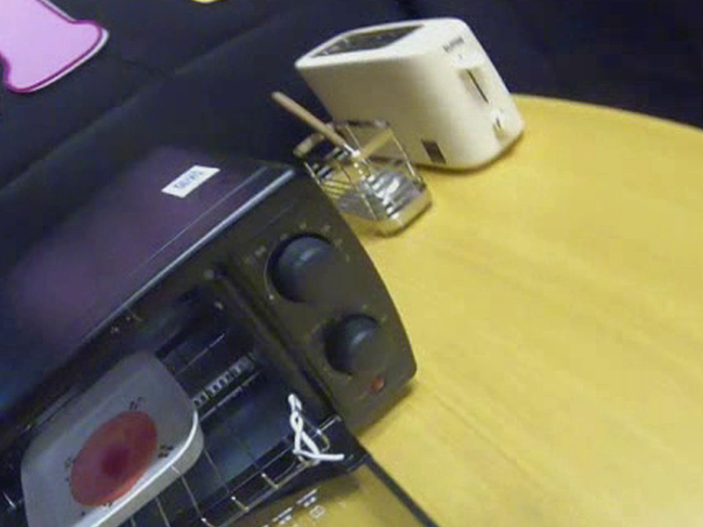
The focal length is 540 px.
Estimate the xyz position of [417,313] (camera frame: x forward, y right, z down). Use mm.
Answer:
(426, 52, 43)

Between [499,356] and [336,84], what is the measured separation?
0.393 meters

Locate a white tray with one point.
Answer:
[107,453]

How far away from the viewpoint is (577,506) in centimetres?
25.6

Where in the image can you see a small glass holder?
(366,173)

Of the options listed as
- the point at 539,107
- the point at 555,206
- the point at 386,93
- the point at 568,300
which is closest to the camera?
the point at 568,300

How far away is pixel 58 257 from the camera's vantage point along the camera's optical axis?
1.060ft

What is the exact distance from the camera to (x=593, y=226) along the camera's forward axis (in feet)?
1.402

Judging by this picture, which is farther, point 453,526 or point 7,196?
point 7,196

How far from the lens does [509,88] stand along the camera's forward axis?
95.6 cm

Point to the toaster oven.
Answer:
[148,368]

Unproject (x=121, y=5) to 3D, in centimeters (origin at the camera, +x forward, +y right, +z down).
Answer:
(61.3, -25.4, -42.3)

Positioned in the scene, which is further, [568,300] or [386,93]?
[386,93]

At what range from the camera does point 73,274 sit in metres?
0.284

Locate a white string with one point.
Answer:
[305,435]

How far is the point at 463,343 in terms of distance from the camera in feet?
1.254

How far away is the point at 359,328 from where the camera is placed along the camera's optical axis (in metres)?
0.295

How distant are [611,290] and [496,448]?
0.536 feet

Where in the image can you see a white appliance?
[412, 88]

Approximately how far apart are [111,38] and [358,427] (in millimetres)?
620

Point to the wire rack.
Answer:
[181, 516]

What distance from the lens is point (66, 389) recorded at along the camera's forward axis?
8.38 inches

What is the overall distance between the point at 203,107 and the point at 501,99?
0.388 m
